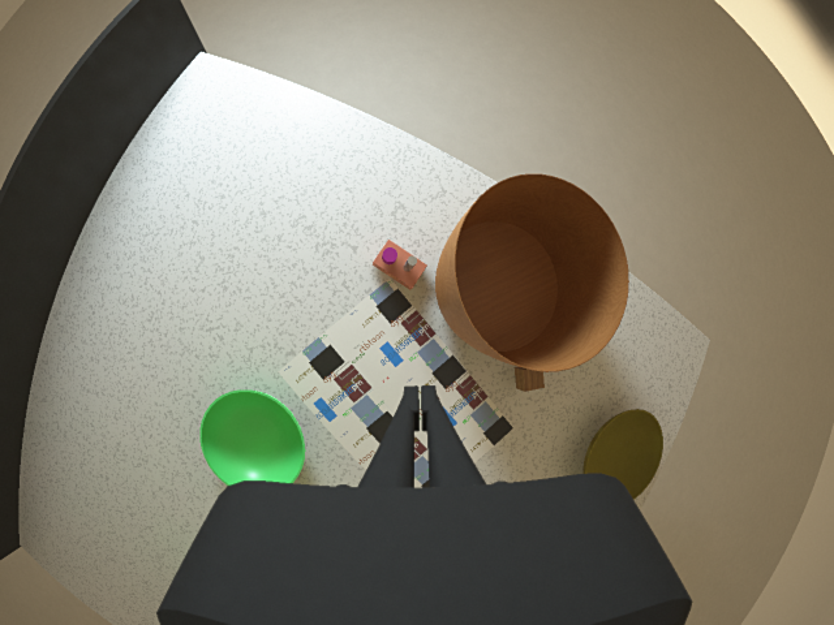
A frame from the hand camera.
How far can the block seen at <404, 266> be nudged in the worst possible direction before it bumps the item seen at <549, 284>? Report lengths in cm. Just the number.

1.3

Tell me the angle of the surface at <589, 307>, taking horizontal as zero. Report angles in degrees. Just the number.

86

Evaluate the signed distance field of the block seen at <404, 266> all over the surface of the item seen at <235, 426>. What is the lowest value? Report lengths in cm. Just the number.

22.5

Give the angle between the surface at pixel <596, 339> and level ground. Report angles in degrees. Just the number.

89

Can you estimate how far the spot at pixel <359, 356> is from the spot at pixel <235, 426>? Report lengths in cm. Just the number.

21.5

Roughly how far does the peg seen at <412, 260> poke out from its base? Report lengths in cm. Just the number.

5.2

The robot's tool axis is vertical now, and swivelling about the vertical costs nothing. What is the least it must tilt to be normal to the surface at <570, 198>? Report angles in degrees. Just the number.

89

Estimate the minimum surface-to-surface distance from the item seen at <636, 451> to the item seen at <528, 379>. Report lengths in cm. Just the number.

12.8

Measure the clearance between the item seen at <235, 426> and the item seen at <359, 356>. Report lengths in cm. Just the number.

3.0

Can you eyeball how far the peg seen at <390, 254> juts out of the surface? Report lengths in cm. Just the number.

2.0

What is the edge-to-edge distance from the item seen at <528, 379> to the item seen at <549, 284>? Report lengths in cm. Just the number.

2.2

